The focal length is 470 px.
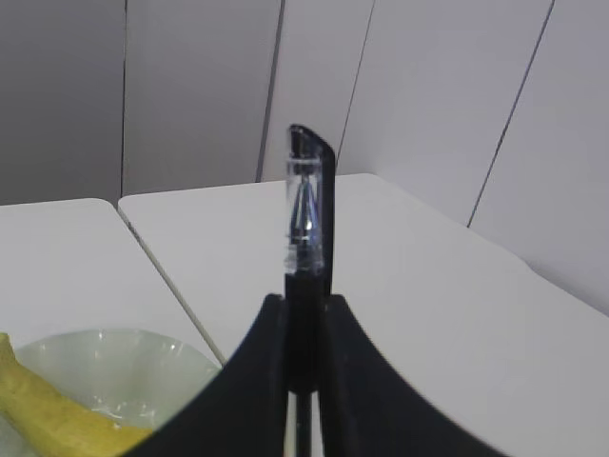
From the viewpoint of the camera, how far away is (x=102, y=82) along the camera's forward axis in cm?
124.4

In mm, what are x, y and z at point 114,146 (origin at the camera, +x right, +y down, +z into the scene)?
(-549, -183, 1345)

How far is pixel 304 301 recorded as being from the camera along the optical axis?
11.1 cm

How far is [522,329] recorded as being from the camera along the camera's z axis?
663mm

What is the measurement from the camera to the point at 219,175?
155.0cm

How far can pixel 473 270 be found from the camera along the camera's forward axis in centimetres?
79.1

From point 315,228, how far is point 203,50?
4.390 feet

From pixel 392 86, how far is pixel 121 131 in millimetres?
768

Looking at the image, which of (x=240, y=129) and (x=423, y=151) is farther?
(x=240, y=129)

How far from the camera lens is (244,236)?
0.74 meters

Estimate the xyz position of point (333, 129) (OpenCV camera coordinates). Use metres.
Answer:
(0.075, -0.220, 1.281)

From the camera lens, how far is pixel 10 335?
0.47m

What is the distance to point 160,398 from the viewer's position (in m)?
0.41

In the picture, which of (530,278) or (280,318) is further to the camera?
(530,278)

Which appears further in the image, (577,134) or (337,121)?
(337,121)

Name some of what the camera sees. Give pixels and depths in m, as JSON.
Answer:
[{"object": "banana", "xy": [58, 419], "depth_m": 0.354}, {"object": "pen", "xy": [306, 208], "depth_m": 0.107}]

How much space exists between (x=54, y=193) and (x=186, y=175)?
0.38m

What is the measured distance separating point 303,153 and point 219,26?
1.34 m
